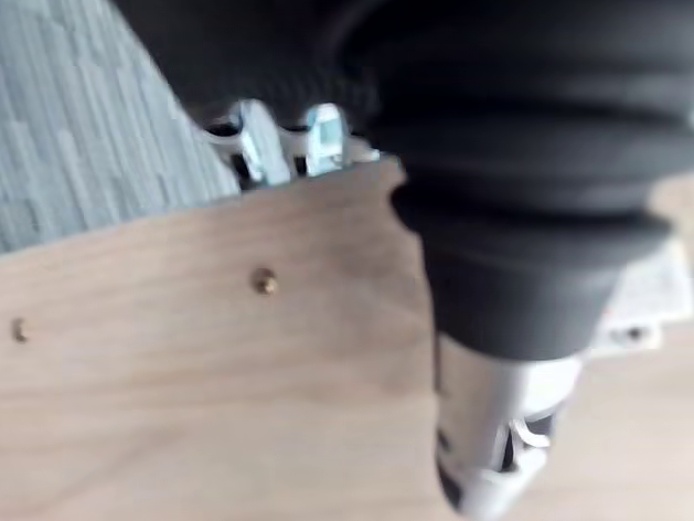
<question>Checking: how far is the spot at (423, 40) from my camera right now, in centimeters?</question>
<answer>4.8 cm.</answer>
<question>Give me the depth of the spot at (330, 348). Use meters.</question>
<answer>0.097 m.</answer>
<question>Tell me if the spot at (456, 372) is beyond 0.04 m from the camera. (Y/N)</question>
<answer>Y.</answer>
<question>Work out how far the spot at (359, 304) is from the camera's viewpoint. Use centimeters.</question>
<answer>9.7 cm.</answer>
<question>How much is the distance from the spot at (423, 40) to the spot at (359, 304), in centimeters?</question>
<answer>6.6 cm.</answer>
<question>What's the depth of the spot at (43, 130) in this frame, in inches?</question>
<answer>31.2 in.</answer>
